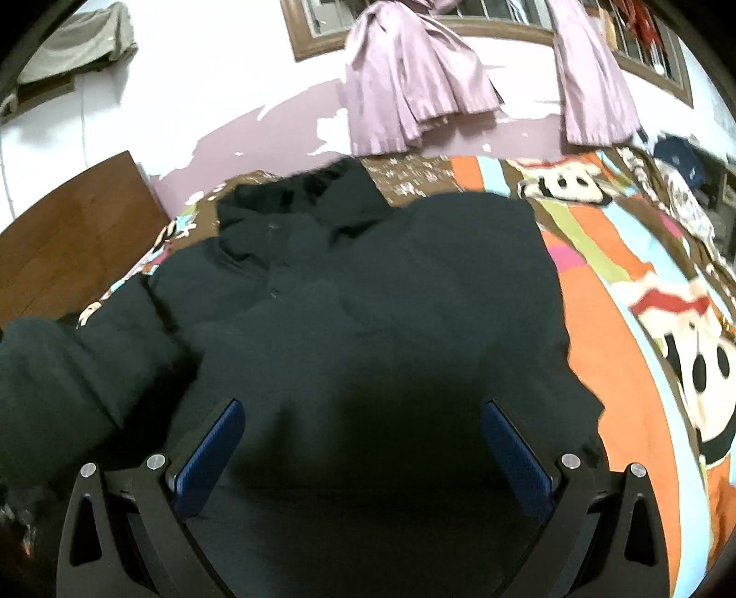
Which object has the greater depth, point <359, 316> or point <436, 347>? point <359, 316>
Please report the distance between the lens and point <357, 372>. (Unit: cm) 17.0 centimeters
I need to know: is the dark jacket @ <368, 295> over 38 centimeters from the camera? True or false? false
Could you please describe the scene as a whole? The scene is a room in which a dark garment lies across a bed covered with brightly striped, cartoon-patterned bedding. Behind the bed is a wall with patchy white and mauve paint, below a window with knotted pink curtains. A brown wooden panel stands at the left, and two gripper jaws with blue pads are visible in the foreground.
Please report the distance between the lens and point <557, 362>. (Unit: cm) 14.0 centimeters
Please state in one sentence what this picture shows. A dark garment is spread out on a bed with colourful patterned bedding, with the two jaws of a gripper visible at the bottom of the view.
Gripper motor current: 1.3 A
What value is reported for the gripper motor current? 1.3 A
